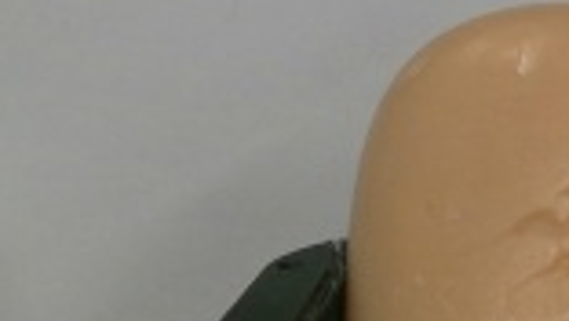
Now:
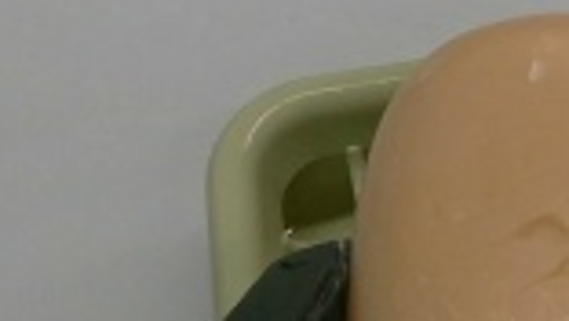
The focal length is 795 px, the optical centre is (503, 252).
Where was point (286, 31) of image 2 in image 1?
out of view
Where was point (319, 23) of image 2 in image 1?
out of view
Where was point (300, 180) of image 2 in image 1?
out of view
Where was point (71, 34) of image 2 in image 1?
out of view
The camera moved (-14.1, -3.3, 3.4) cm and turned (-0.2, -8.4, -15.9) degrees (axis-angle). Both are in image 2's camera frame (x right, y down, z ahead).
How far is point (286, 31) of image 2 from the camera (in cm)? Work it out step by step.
In image 1: out of view, so can't triangulate
Estimated depth ≈ 18.7 cm
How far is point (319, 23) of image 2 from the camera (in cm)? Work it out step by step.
In image 1: out of view, so can't triangulate
Estimated depth ≈ 18.9 cm
